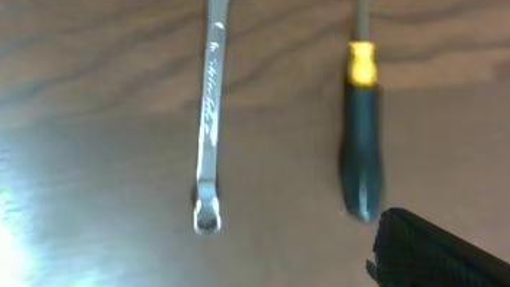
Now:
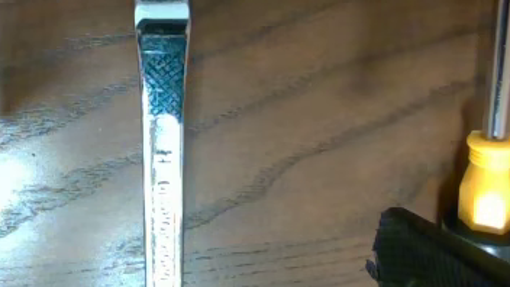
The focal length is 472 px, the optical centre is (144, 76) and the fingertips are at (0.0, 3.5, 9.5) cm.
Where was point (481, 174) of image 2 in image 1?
[356, 57]
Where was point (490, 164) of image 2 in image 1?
[360, 52]
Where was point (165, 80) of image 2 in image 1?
[219, 8]
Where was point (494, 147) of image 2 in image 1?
[360, 43]
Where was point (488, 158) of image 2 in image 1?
[359, 49]
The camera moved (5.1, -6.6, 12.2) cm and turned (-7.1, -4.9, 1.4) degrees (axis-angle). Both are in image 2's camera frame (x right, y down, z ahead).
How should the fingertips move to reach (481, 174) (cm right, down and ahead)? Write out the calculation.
In image 1: (356, 57)
Lens distortion: small
Corrected for the turn = (356, 57) rotated by (7.1, 4.9, -1.4) degrees = (409, -10)
Disparity in y = -10 - 174 = -184 px
Pixels from centre = -10 - 76 = -86 px
Depth = (focal length * move down - pixels from centre * move ahead) / disparity = (472 * (-6.6) - (-86) * 12.2) / (-184) = (-3115.2 - (-1049.2)) / (-184) = -2066 / (-184) = 11.2 cm
Right of the camera = (x - centre x) * depth / focal length = (481 - 144) * 11.2 / 472 = 8.0 cm
Down from the camera = (y - centre y) * depth / focal length = (174 - 76) * 11.2 / 472 = 2.3 cm
Offset = (right, down, depth) - fingertips = (8.0, 2.3, 11.2) - (0.0, 3.5, 9.5) = (8.0, -1.2, 1.7) cm
Would closing now pinch that exact spot? no
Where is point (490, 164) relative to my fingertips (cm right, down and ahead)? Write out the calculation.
In image 1: (360, 52)
Lens distortion: small
Corrected for the turn = (360, 52) rotated by (7.1, 4.9, -1.4) degrees = (413, -16)
Disparity in y = -16 - 164 = -180 px
Pixels from centre = -16 - 76 = -92 px
Depth = (focal length * move down - pixels from centre * move ahead) / disparity = (472 * (-6.6) - (-92) * 12.2) / (-180) = (-3115.2 - (-1122.4)) / (-180) = -1992.8 / (-180) = 11.1 cm
Right of the camera = (x - centre x) * depth / focal length = (490 - 144) * 11.1 / 472 = 8.1 cm
Down from the camera = (y - centre y) * depth / focal length = (164 - 76) * 11.1 / 472 = 2.1 cm
Offset = (right, down, depth) - fingertips = (8.1, 2.1, 11.1) - (0.0, 3.5, 9.5) = (8.1, -1.4, 1.6) cm
Would closing now pinch that exact spot? no
